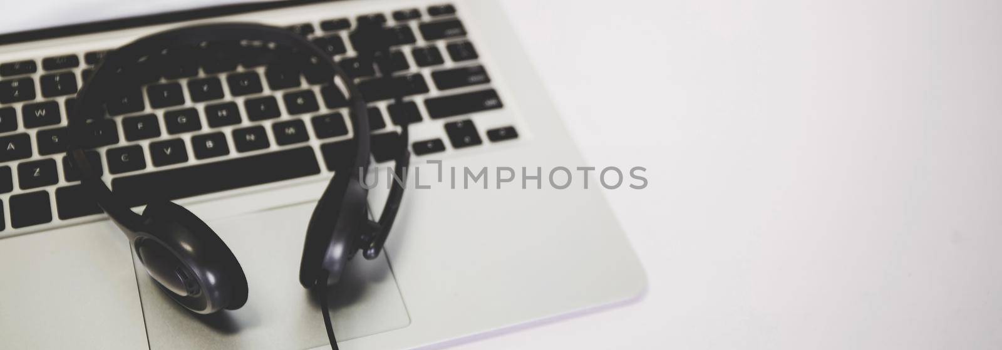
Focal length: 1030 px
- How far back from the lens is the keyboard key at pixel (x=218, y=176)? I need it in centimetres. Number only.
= 48.0
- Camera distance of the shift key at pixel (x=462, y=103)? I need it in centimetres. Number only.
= 53.0
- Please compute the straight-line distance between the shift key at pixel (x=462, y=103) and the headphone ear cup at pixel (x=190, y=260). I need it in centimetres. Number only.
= 17.4
